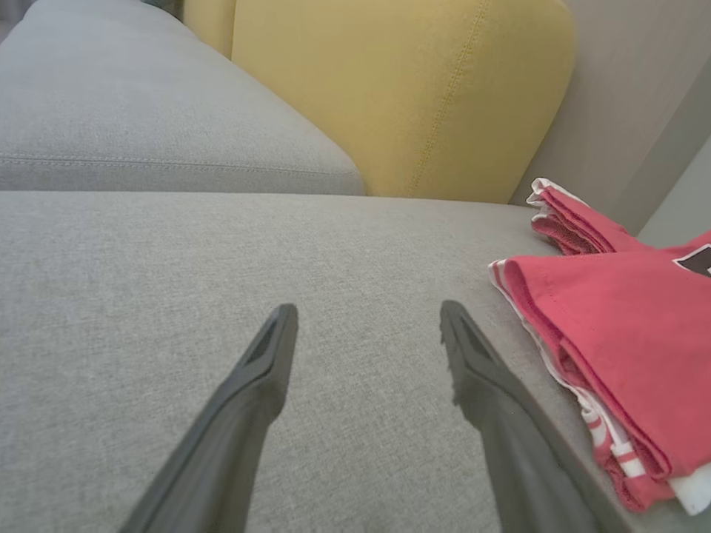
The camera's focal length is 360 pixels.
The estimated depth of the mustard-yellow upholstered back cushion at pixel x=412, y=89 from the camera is 59cm.
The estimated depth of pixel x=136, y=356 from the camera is 16cm.
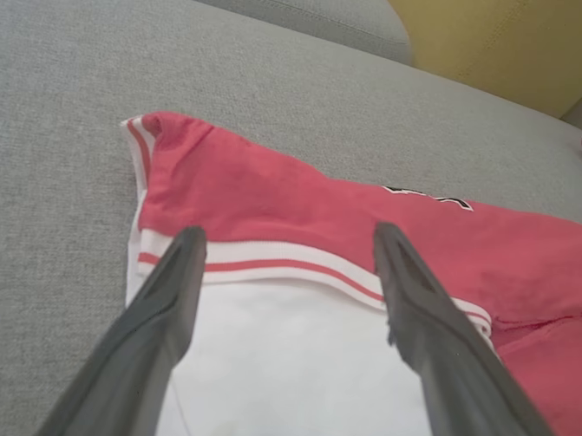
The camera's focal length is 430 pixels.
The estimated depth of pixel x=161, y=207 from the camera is 17cm.
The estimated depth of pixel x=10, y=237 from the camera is 15cm.
